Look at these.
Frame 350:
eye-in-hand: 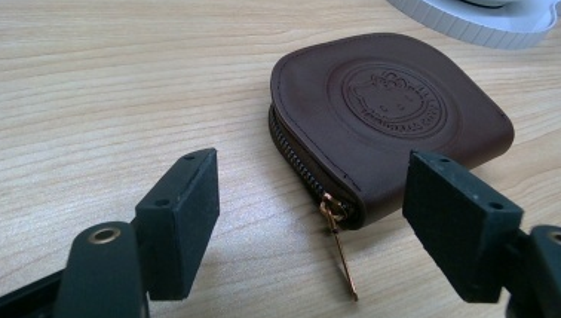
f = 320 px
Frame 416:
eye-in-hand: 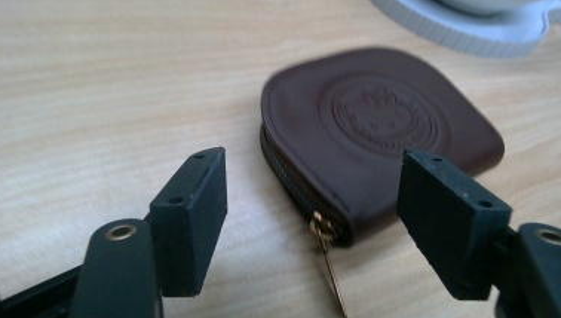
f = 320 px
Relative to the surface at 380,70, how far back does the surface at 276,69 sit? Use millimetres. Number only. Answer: 31
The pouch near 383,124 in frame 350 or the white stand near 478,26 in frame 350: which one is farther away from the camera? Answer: white stand
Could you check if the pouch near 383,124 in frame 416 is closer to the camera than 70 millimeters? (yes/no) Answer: no
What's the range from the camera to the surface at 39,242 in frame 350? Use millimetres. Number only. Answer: 109
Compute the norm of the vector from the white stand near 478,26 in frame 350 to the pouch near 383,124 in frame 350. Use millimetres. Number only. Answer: 171
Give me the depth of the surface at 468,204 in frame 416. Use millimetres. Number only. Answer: 70
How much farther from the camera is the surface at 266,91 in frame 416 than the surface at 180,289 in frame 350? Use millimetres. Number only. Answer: 72
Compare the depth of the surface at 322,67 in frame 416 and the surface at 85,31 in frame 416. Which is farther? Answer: surface at 85,31 in frame 416
